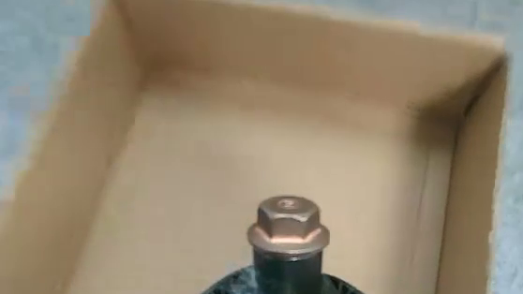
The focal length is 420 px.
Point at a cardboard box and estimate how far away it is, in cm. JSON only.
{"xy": [204, 104], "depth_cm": 20.6}
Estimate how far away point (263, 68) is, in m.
0.200
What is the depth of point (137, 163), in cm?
19.7
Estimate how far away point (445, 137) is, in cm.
19.9
